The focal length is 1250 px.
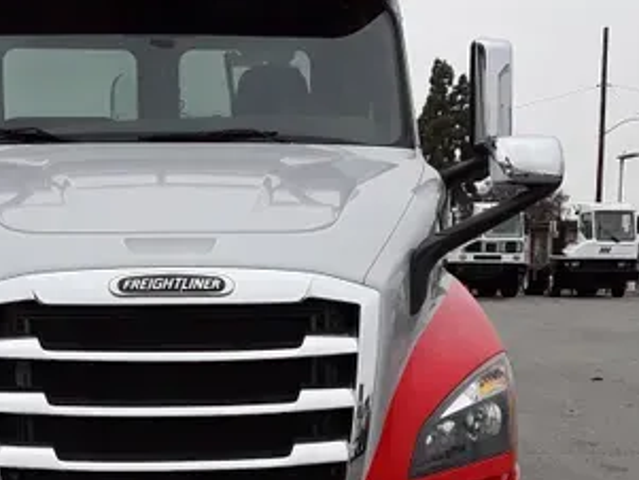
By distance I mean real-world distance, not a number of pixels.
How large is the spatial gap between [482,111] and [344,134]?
0.68 metres

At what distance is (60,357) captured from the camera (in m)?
3.29

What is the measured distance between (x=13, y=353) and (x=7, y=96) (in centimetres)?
170

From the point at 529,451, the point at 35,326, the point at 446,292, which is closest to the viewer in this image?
the point at 35,326

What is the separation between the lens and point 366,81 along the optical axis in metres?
5.00

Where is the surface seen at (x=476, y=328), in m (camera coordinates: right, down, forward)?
(0.48, 0.27, 3.89)

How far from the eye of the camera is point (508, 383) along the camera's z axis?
3806 mm

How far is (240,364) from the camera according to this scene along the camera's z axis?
11.1 ft

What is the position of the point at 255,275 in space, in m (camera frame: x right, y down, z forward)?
(-0.17, 0.10, 3.40)

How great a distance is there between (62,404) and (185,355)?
36 cm

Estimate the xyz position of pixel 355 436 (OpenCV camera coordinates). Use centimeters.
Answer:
(10, 54, 341)

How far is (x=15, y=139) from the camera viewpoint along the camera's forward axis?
4596mm

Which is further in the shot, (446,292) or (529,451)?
(529,451)

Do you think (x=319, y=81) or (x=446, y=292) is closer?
(x=446, y=292)

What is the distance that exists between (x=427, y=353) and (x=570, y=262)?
34.1 m

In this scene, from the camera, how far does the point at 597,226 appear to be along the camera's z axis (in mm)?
38562

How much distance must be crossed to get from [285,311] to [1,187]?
1.14m

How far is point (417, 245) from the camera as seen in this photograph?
3.84 meters

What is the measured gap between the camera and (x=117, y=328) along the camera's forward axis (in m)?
3.35

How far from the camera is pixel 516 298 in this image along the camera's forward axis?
37.6m

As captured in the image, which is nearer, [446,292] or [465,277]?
[446,292]

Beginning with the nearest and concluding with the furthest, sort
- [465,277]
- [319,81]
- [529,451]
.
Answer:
[319,81]
[529,451]
[465,277]

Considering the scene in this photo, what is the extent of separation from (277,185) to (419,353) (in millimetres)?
791
